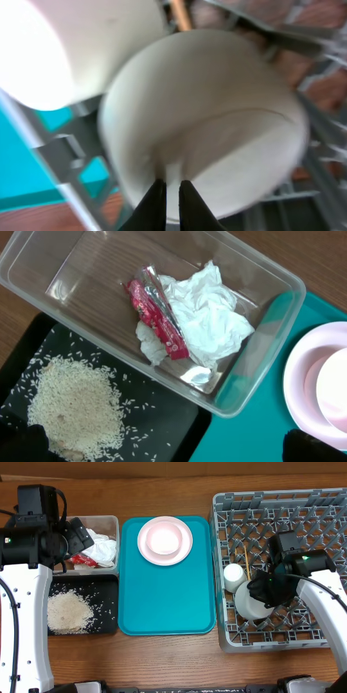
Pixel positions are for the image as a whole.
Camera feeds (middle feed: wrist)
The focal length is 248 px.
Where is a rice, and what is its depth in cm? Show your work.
Position in the image: (77, 407)
Edge pixels: (44, 366), (109, 447)
Size in pixels = sqrt((109 - 44)^2 + (447 - 366)^2) = 104 px
Physical size: about 14.9 cm
Distance = focal length * physical size / size in pixels = 248 * 14.9 / 104 = 35.5 cm
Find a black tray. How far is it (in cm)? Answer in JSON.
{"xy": [6, 403], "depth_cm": 34.9}
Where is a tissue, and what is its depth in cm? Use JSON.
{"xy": [208, 313], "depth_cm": 34.4}
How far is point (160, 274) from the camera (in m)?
0.377
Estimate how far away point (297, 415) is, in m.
0.360
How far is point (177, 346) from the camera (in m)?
0.317
